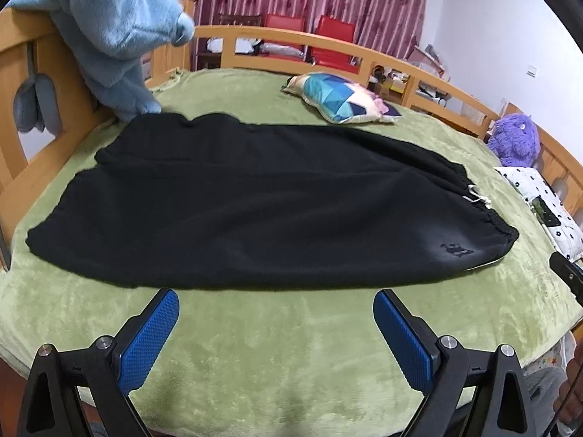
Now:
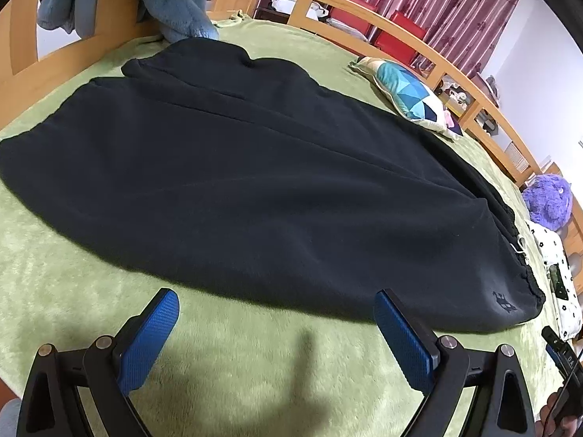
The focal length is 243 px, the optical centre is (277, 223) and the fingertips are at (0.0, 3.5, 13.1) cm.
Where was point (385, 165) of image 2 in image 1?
[304, 175]
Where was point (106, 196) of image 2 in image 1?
[110, 250]
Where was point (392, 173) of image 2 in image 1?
[310, 179]
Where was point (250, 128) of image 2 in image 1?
[193, 182]
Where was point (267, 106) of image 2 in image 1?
[205, 160]
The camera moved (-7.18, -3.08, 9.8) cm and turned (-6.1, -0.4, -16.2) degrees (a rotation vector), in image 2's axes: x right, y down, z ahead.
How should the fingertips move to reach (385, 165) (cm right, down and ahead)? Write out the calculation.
Match in image 1: (304, 175)
Lens distortion: too large to triangulate
Depth by eye ~ 29.1 cm
Right of the camera ~ 14.3 cm
Down from the camera ~ -7.6 cm
From the fingertips = (right, down, depth) - fingertips = (14.3, -7.6, 29.1) - (0.0, 3.5, 13.1) = (14.3, -11.1, 16.0) cm
Is that point where the fingertips would close? no
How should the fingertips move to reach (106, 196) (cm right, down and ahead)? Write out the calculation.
Match in image 1: (110, 250)
Lens distortion: large, but it has little effect on this depth
Corrected for the turn = (110, 250) rotated by (6.1, 0.4, 16.2) degrees = (115, 177)
Disparity in y = 177 - 196 = -19 px
Pixels from centre = 177 - 223 = -46 px
Depth = (focal length * move down - pixels from centre * move ahead) / disparity = (243 * (-3.08) - (-46) * 9.8) / (-19) = (-748.44 - (-450.8)) / (-19) = -297.64 / (-19) = 15.7 cm
Right of the camera ~ -13.6 cm
Down from the camera ~ -2.1 cm
From the fingertips = (right, down, depth) - fingertips = (-13.6, -2.1, 15.7) - (0.0, 3.5, 13.1) = (-13.6, -5.6, 2.6) cm
Is that point where the fingertips would close? no
